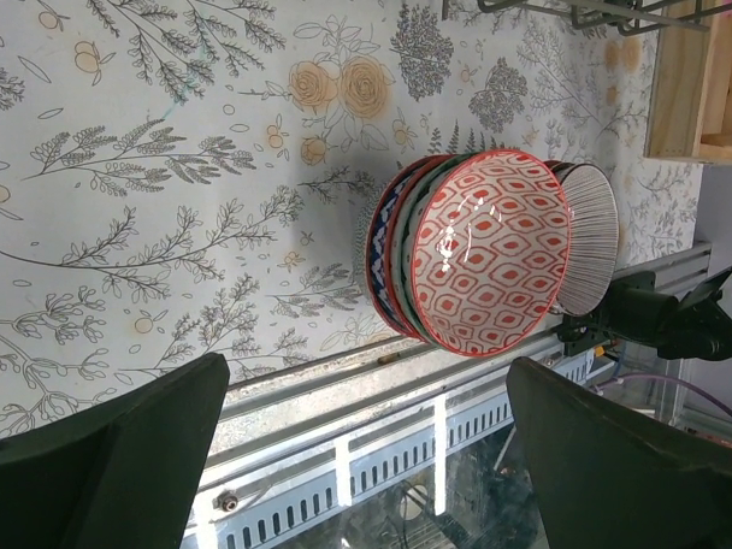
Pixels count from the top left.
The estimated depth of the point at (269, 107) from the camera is 281 millimeters.
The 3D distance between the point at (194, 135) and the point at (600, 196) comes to 304 millimeters.
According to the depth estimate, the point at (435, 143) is 361 millimeters from the camera.
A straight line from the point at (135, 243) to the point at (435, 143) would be 224 millimeters long.
